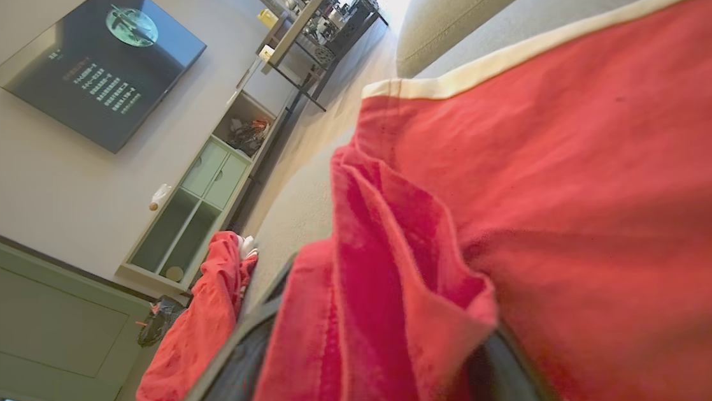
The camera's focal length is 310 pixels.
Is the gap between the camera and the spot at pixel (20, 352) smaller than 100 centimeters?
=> No
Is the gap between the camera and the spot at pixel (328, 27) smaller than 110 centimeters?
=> No
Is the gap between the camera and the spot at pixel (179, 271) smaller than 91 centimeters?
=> No
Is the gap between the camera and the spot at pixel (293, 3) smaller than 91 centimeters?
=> No
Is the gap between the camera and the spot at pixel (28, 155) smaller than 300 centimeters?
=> Yes
